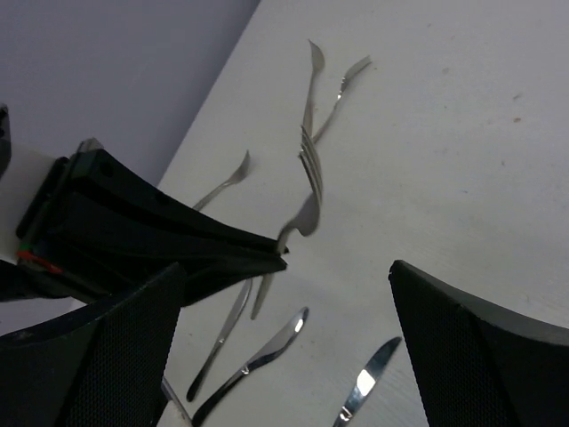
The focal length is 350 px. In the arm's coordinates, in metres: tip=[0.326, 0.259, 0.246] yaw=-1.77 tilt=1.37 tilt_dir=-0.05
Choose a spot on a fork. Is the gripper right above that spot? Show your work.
Fork: pixel (242, 173)
Going straight down, the gripper lands at: (439, 326)
Error right in the picture ≈ -0.259 m
Error up in the picture ≈ 0.259 m
Picture right, in the arm's axes = (cos(yaw), sin(yaw)) = (cos(-1.77), sin(-1.77)) = (-0.198, -0.980)
Picture up, in the arm's axes = (-sin(yaw), cos(yaw)) = (0.980, -0.198)
Move = error right × picture right + error up × picture up = -0.259 × (-0.198, -0.980) + 0.259 × (0.980, -0.198) = (0.305, 0.203) m
Goal = tip + move = (0.326, 0.259) + (0.305, 0.203) = (0.631, 0.462) m
Distance to move = √(0.305² + 0.203²) = 0.366 m
Lined up (within 0.02 m)? 0.366 ≥ 0.02, so no
